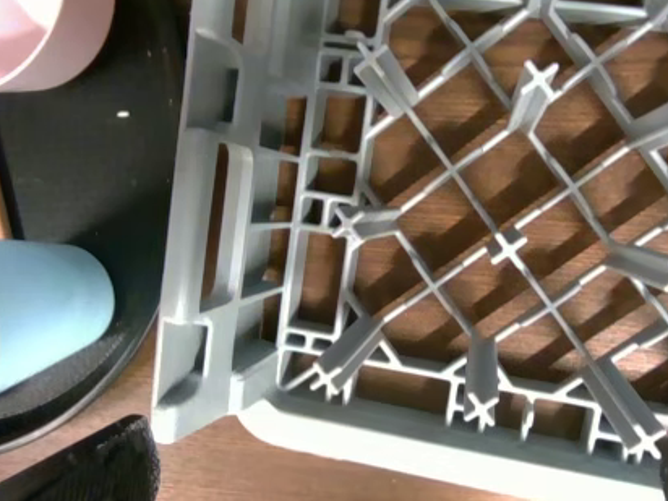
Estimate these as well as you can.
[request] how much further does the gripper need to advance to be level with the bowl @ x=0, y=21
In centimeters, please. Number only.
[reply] 23.8
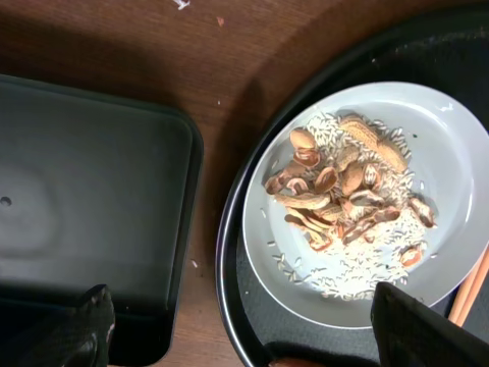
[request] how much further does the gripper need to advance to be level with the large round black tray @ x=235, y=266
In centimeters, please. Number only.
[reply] 13.0
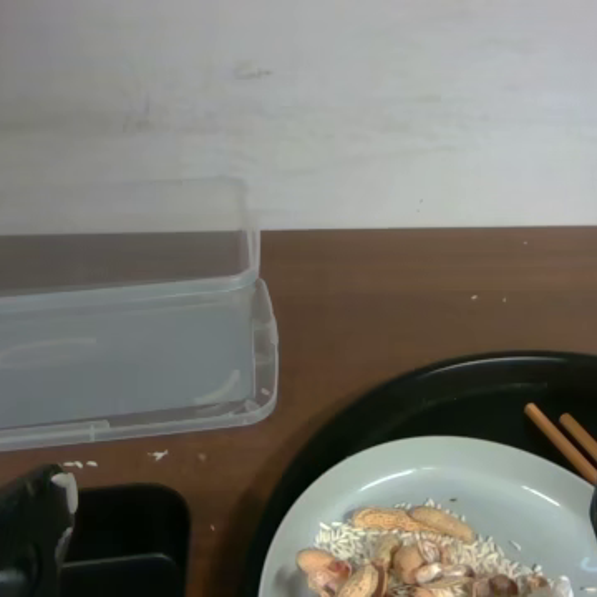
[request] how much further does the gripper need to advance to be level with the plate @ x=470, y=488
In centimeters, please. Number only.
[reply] 14.9
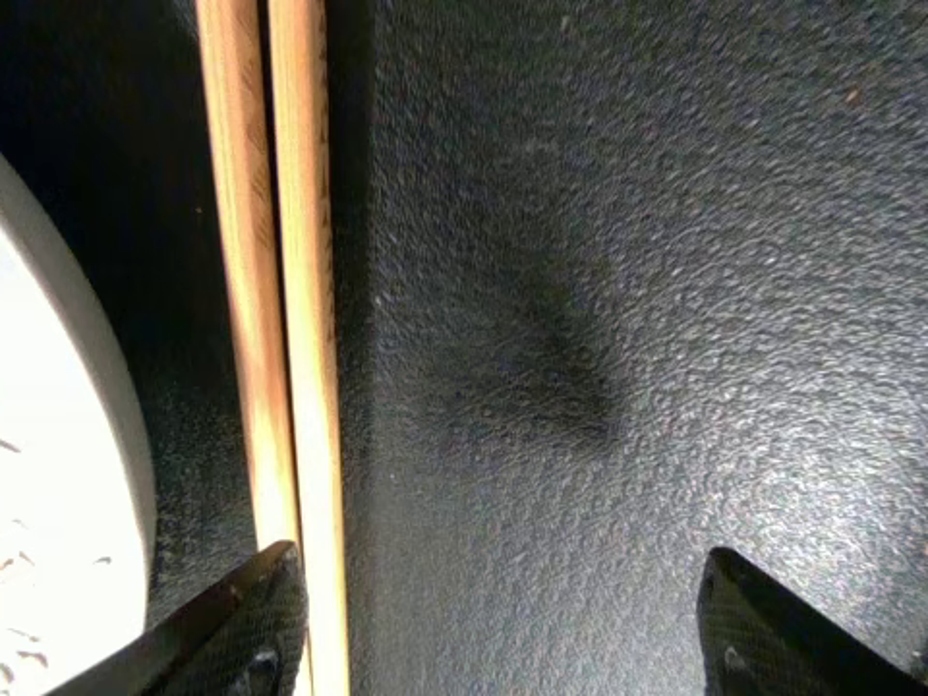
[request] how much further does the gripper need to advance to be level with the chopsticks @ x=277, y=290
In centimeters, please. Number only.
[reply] 1.9
